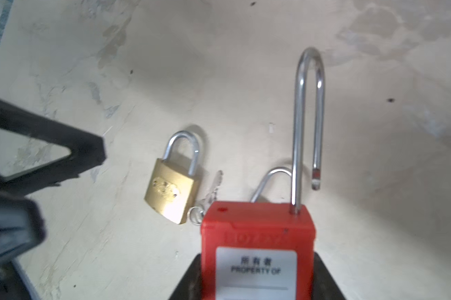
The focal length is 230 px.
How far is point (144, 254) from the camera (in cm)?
22.9
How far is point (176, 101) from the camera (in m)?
0.231
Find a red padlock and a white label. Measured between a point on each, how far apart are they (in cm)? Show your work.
Red padlock: pixel (258, 238), depth ≈ 7.5 cm
White label: pixel (256, 274), depth ≈ 7.6 cm
Difference in the image plane ≈ 1.1 cm
Depth difference = 7.6 - 7.5 = 0.1 cm
Total distance = √(difference in the image plane² + depth difference²) = √(1.1² + 0.1²) = 1.1 cm
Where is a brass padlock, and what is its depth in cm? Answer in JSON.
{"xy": [171, 193], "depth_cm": 20.2}
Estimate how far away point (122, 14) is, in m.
0.281
